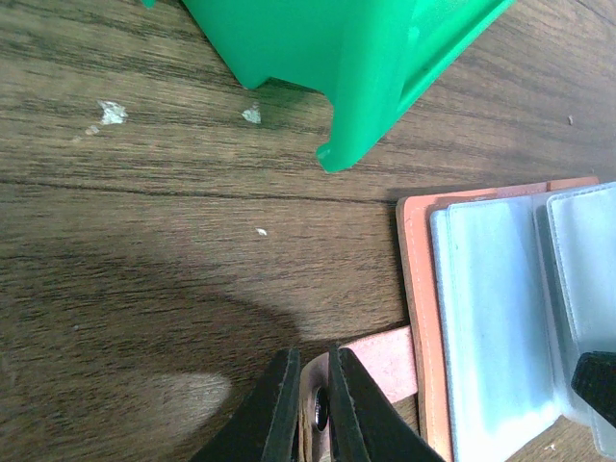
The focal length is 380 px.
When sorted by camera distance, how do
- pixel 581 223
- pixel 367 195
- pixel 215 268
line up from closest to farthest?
pixel 215 268, pixel 367 195, pixel 581 223

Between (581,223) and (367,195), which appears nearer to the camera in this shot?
(367,195)

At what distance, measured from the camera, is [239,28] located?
0.255ft

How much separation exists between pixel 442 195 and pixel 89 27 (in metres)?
0.11

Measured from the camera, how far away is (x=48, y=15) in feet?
0.24

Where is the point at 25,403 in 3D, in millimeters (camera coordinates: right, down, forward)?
(-53, 31, 69)

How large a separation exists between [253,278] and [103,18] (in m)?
0.07

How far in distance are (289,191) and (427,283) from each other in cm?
5.5

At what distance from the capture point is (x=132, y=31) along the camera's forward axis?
0.08 m

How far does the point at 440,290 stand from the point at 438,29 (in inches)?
3.01

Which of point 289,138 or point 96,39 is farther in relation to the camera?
point 289,138

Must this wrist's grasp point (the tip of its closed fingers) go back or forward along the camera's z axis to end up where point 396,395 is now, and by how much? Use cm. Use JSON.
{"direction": "forward", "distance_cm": 2.2}

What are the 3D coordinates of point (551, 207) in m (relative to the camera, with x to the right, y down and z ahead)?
(0.102, -0.011, 0.159)

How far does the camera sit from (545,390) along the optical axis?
0.15 meters

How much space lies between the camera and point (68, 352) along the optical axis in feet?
0.24

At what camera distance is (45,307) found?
0.07m

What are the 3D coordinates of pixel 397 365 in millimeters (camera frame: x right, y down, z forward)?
(27, 41, 118)

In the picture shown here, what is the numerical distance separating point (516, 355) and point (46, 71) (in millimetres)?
168

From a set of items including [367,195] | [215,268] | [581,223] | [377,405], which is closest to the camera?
[377,405]

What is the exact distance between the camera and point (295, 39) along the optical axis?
0.231 ft

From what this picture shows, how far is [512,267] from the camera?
0.15 m

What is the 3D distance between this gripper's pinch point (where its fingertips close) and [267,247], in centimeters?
3.4

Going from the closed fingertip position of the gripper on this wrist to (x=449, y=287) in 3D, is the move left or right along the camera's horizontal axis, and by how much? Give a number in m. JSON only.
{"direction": "right", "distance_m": 0.045}

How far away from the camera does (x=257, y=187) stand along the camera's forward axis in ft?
0.32

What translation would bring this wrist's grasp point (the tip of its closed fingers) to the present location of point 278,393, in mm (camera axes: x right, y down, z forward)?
(-7, -5, -25)

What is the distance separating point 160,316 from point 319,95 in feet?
0.24

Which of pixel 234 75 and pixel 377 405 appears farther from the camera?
pixel 234 75
